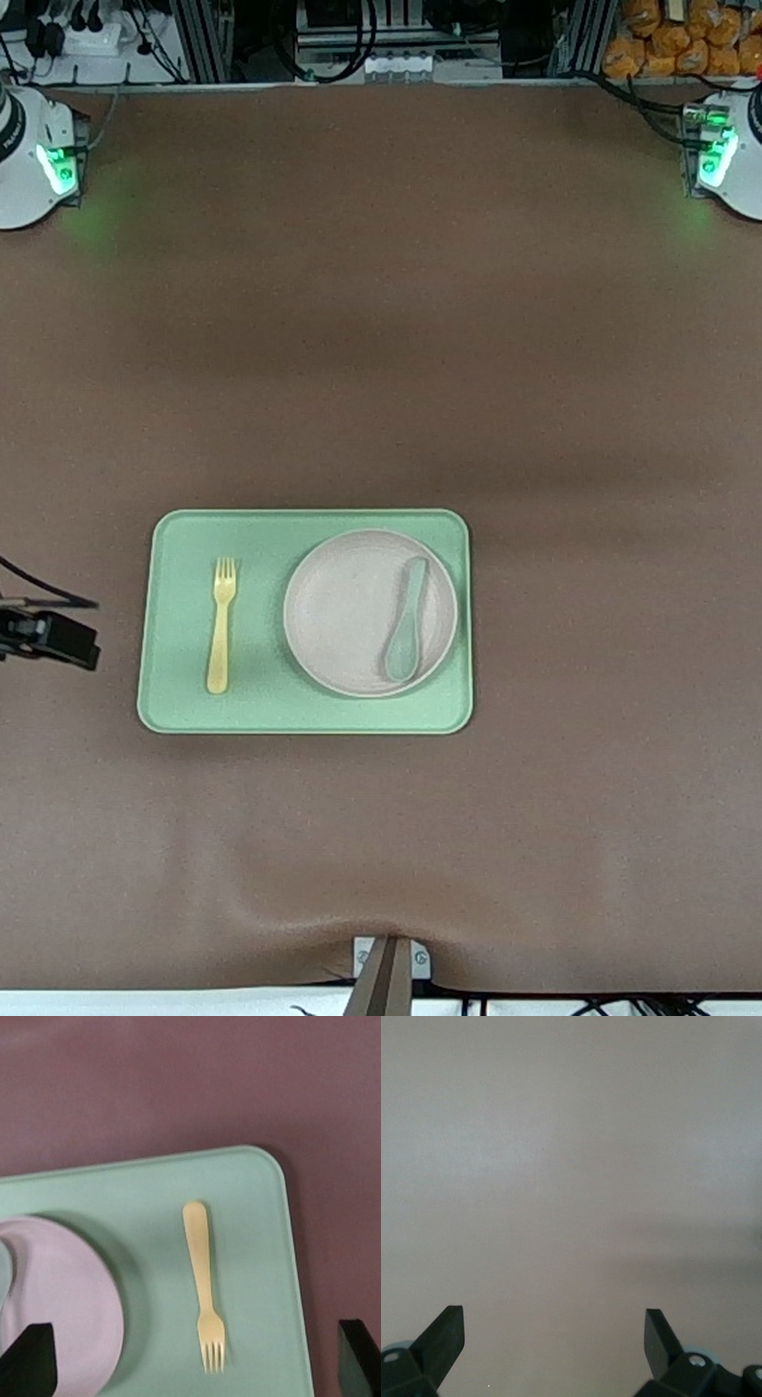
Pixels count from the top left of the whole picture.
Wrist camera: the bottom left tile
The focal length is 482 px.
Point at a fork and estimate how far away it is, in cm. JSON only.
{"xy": [201, 1282], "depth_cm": 44.7}
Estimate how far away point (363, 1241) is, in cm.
41.2
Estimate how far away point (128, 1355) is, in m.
0.475
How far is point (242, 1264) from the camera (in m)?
0.439
